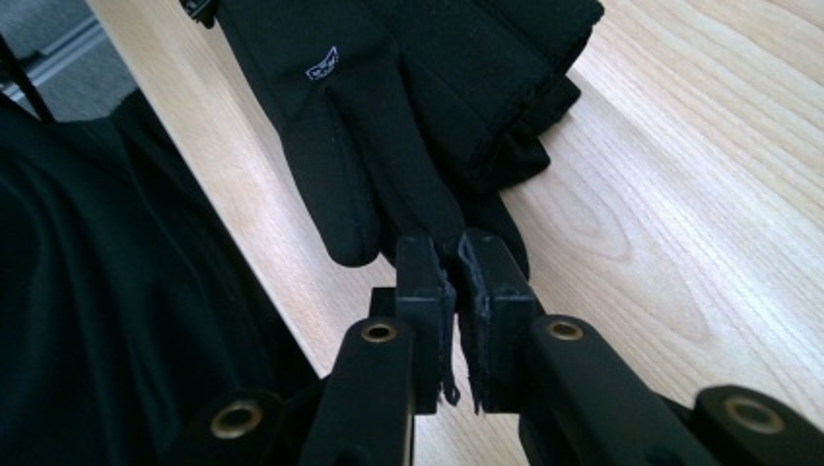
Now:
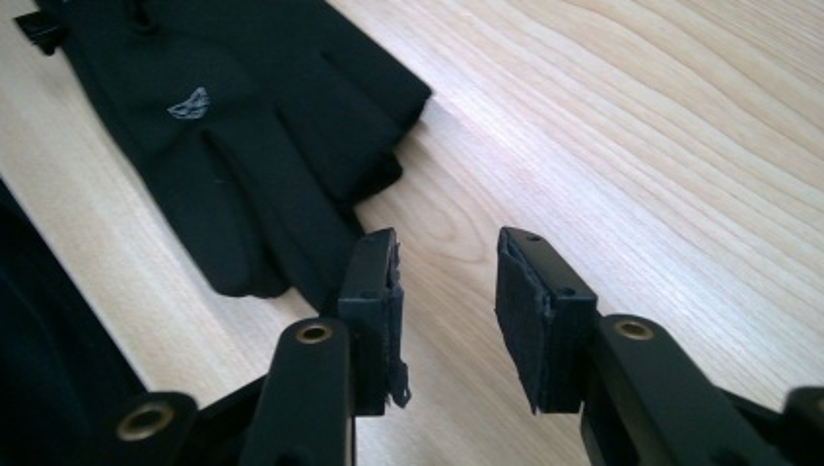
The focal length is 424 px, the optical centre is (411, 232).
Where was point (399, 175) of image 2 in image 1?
[545, 165]
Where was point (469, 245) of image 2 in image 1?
[613, 242]
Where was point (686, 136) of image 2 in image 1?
out of view
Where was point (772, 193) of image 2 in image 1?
out of view
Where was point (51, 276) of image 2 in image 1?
[198, 230]
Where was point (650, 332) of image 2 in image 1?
on the gripper
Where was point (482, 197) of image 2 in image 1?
[630, 195]
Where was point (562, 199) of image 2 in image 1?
[716, 204]
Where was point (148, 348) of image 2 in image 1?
[300, 307]
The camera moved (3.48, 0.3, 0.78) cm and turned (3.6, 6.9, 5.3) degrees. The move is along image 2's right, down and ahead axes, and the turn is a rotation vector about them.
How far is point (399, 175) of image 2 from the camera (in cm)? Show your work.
In image 1: (545, 165)
Lens distortion: small
Corrected for the turn = (545, 165) rotated by (-3.6, -6.9, -5.3) degrees = (485, 184)
Shift in x = 485 - 399 = 86 px
Pixels from centre = 485 - 411 = 74 px
Depth = (focal length × move right - pixels from centre × move ahead) / shift = (424 × 3.48 - 74 × 0.78) / 86 = (1475.52 - 57.72) / 86 = 1417.8 / 86 = 16.5 cm
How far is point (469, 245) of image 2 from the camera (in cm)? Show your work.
In image 1: (613, 242)
Lens distortion: small
Corrected for the turn = (613, 242) rotated by (-3.6, -6.9, -5.3) degrees = (555, 252)
Shift in x = 555 - 469 = 86 px
Pixels from centre = 555 - 411 = 144 px
Depth = (focal length × move right - pixels from centre × move ahead) / shift = (424 × 3.48 - 144 × 0.78) / 86 = (1475.52 - 112.32) / 86 = 1363.2 / 86 = 15.9 cm
